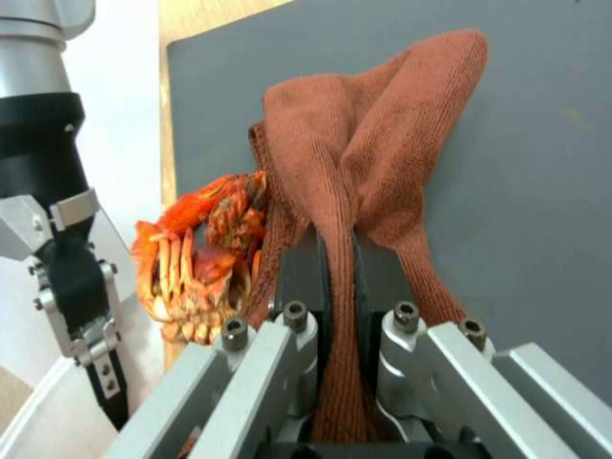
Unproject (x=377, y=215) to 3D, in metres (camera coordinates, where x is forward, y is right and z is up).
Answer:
(0.137, 0.032, 0.006)

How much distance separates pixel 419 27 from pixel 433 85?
0.455ft

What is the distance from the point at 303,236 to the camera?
12.0cm

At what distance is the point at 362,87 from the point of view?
18.7 cm

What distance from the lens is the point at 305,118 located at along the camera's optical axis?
160 millimetres

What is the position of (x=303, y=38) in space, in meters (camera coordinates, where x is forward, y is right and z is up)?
(0.288, -0.002, 0.135)

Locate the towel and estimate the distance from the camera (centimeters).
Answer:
(357, 166), 14.3 centimeters

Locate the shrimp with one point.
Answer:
(197, 248)

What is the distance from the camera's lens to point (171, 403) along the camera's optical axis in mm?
66

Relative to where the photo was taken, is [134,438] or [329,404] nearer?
[134,438]

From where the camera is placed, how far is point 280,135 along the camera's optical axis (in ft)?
0.512

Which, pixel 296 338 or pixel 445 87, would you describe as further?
pixel 445 87

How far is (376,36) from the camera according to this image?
10.78 inches

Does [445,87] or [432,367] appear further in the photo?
[445,87]

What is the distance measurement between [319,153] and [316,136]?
10 mm

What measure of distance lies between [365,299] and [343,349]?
16 millimetres

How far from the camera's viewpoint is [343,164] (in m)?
0.143

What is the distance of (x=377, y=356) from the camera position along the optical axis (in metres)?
0.095

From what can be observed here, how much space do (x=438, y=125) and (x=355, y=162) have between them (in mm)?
45
